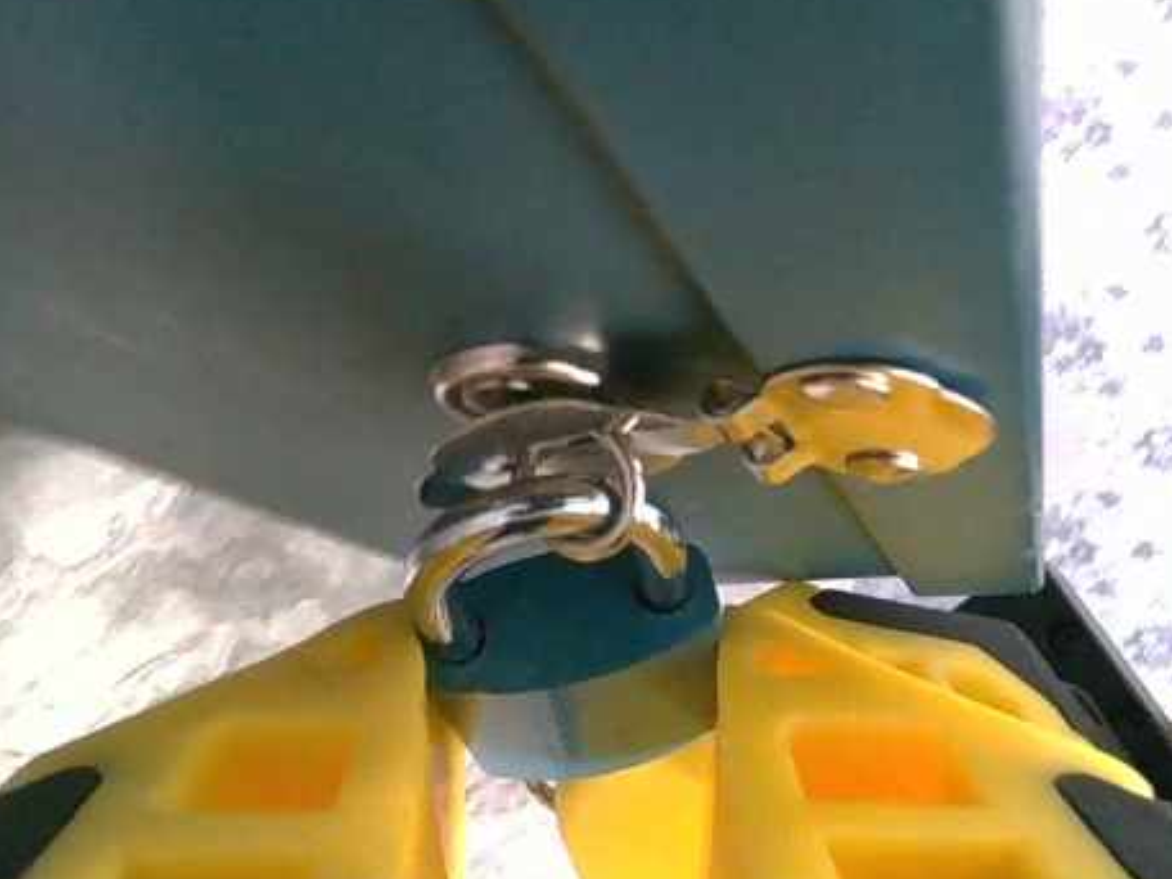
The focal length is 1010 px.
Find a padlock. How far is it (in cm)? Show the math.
Position in the image: (574, 669)
Edge pixels: (427, 657), (715, 592)
Size in the image = √((715 - 427)² + (657 - 592)²) = 295 px
True size ≈ 2.4 cm
Distance = focal length × true size / size in the image = 1010 × 2.4 / 295 = 8.2 cm
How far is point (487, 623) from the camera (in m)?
0.08
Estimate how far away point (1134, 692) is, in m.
0.14
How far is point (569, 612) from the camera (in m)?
0.08
